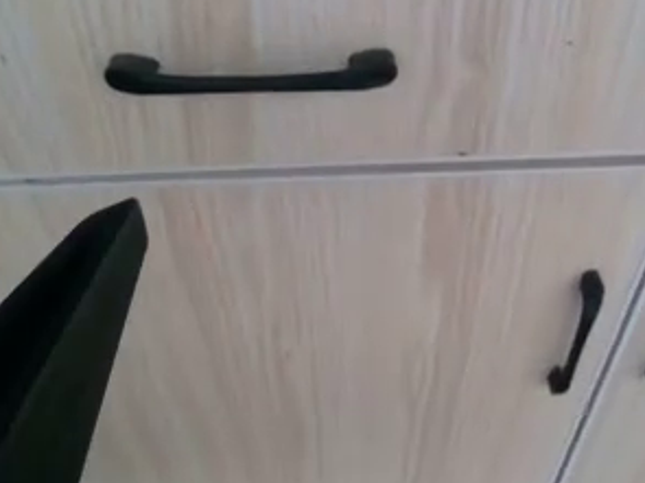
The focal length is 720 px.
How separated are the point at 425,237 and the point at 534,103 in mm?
113

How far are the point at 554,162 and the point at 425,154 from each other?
0.082 metres

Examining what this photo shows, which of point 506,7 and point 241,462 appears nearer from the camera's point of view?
point 506,7

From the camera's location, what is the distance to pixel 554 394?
22.84 inches

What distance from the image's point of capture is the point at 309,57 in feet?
1.162

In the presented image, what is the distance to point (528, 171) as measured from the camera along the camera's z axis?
0.420m

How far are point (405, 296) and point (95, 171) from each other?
0.715 ft

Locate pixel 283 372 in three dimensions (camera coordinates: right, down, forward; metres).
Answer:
(-0.029, 0.102, 0.554)

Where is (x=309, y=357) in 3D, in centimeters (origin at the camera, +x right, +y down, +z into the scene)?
(-0.8, 8.8, 54.1)

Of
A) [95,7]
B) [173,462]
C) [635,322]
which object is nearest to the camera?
[95,7]

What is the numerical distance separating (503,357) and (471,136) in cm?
21.4

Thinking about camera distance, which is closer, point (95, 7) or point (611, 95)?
point (95, 7)

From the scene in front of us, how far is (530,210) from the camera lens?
0.441 m

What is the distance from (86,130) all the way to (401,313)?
0.802ft

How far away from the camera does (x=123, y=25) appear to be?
0.337m

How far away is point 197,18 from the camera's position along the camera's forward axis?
1.098 feet

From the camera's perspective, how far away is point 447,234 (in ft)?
1.492

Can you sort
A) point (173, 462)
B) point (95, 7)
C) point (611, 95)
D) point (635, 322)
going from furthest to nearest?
point (173, 462) → point (635, 322) → point (611, 95) → point (95, 7)

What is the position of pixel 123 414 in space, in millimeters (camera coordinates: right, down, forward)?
(-159, 140, 589)

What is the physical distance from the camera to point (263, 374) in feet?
1.825

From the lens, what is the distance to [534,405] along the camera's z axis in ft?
1.963

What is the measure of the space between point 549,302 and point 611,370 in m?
0.098

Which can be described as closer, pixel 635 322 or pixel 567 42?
pixel 567 42
